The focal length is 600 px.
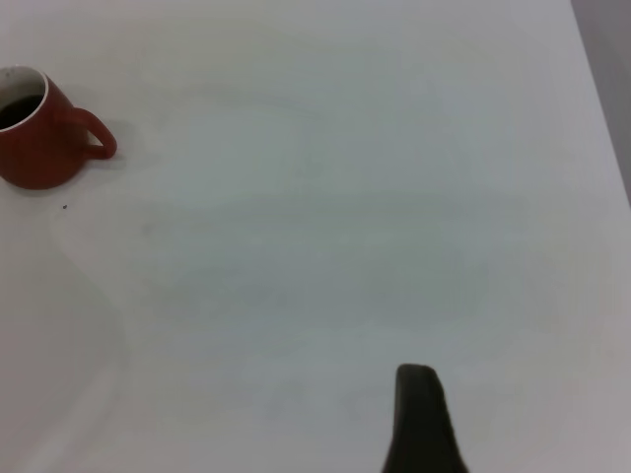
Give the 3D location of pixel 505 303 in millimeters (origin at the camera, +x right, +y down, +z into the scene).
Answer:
(163, 51, 503)

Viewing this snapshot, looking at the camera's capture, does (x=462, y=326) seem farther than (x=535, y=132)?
No

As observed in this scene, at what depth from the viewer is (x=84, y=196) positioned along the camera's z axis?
1.868 feet

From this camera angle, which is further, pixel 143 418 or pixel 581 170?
pixel 581 170

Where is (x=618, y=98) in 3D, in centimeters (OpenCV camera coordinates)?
(40.4, -18.8, 79.3)

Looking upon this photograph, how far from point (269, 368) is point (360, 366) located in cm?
7.3

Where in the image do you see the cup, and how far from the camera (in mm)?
(43,144), 533 mm

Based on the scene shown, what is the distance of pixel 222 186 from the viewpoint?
569mm

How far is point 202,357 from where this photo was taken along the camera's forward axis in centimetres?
49.0

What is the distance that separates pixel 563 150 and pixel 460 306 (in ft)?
0.64

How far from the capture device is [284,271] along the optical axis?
0.52m

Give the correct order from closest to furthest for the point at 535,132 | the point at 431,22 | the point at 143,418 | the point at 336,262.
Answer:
the point at 143,418, the point at 336,262, the point at 535,132, the point at 431,22

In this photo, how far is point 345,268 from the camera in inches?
20.62

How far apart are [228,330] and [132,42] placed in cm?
35.9

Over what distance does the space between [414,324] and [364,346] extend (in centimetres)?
4.6

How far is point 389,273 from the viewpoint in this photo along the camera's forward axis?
520 millimetres

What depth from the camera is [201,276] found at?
525mm

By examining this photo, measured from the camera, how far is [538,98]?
0.61 m
